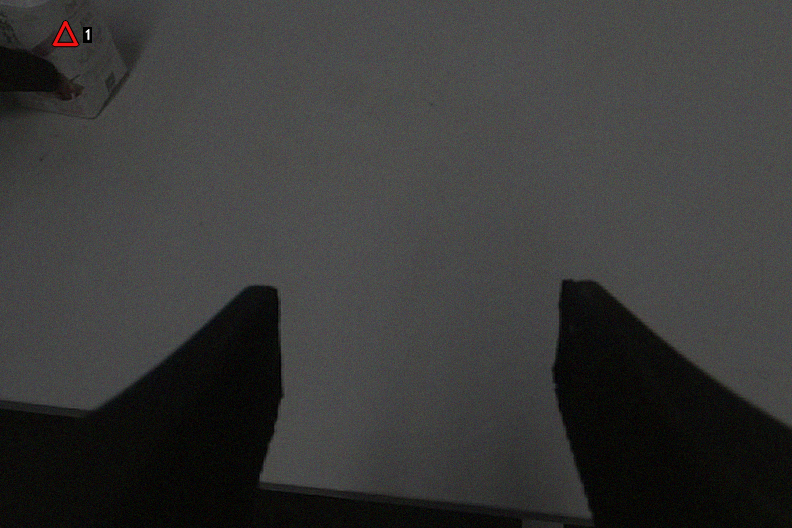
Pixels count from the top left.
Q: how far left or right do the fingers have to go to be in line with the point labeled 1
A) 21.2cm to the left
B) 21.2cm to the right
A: A) 21.2cm to the left
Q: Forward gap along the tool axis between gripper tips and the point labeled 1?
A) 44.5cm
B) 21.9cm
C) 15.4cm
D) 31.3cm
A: D) 31.3cm
